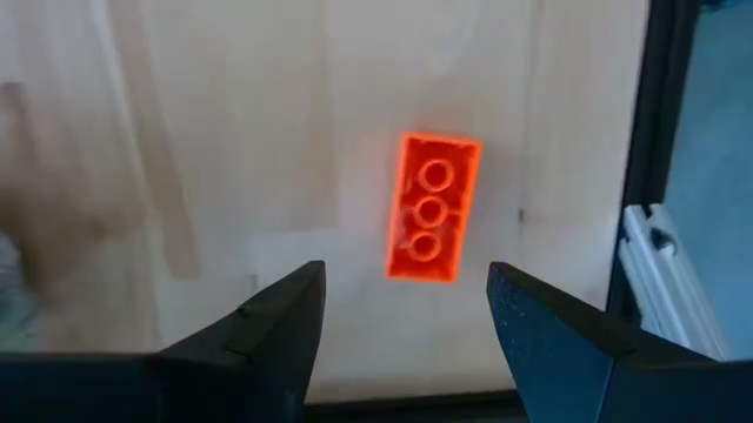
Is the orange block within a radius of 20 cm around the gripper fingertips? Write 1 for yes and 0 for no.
1
